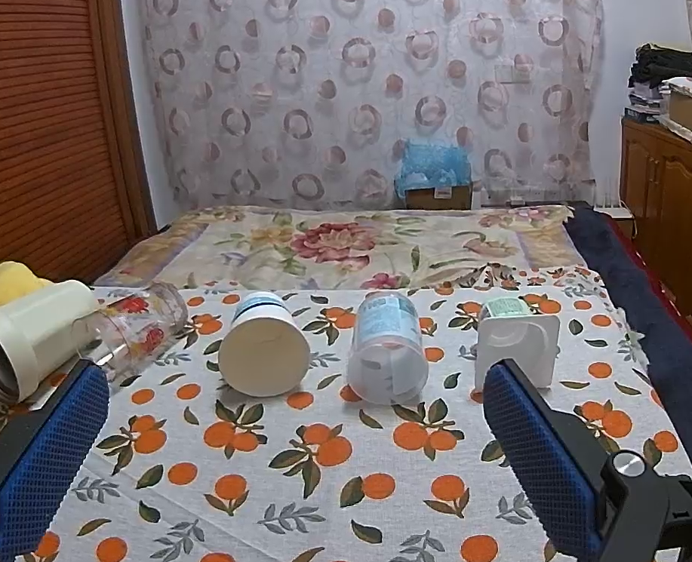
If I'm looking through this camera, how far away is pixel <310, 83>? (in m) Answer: Approx. 2.10 meters
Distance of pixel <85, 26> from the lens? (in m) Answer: Approx. 1.13 meters
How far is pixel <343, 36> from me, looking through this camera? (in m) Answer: Approx. 1.99 meters
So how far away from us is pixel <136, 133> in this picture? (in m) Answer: Approx. 2.14 meters
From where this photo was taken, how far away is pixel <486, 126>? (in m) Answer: Approx. 2.07 meters
